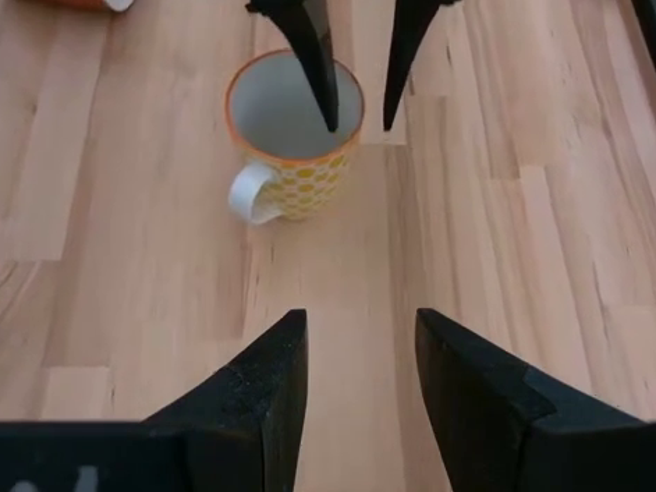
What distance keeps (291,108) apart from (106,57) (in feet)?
0.726

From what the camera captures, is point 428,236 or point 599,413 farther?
point 428,236

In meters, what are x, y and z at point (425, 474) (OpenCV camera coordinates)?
(0.065, 0.153, 0.300)

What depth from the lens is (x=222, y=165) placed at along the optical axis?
1.230ft

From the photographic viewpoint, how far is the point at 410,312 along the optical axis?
0.339m

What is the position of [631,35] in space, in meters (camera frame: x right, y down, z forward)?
(0.304, -0.211, 0.451)

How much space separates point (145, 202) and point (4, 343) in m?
0.140

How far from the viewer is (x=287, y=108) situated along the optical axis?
30.1 cm

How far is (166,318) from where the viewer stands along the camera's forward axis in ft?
1.076

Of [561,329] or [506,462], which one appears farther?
[561,329]

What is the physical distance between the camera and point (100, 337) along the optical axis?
32.1 cm

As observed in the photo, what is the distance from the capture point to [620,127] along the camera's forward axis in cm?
41.1

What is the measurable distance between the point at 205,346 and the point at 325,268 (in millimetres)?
105

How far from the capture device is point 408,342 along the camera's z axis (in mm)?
331

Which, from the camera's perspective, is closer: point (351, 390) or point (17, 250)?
point (351, 390)

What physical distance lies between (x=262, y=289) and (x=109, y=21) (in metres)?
0.302

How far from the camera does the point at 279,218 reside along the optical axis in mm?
360

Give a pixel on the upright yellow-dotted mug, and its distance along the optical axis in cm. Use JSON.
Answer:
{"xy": [294, 137], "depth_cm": 30.9}
